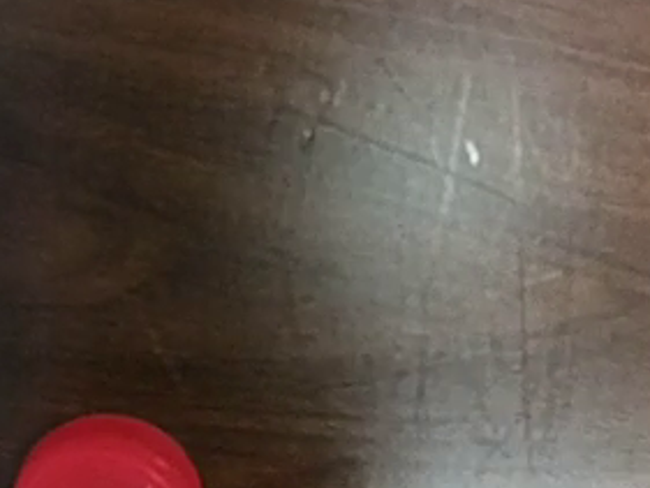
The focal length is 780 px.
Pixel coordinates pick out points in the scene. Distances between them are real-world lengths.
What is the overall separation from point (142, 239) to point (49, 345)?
0.89 inches

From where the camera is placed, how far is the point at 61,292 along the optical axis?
116mm

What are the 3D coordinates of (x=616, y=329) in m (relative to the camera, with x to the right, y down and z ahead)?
(0.052, 0.016, 0.132)

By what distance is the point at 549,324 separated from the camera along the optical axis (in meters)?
0.130

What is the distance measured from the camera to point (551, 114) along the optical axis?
127 millimetres

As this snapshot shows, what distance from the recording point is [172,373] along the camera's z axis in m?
0.120

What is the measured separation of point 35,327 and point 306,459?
48mm

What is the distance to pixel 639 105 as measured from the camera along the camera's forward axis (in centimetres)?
13.0

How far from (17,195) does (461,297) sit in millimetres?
73

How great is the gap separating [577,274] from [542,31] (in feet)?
0.136

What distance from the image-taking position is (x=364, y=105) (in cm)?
12.1

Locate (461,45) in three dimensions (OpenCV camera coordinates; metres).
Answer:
(0.023, -0.032, 0.123)

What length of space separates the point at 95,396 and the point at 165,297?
2.0cm

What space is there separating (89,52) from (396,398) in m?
0.074

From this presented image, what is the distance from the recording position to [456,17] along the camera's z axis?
123 millimetres

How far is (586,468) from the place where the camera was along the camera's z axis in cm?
13.4

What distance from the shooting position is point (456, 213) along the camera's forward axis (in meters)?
0.125

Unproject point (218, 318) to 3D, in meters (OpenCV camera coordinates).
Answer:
(-0.016, 0.012, 0.120)
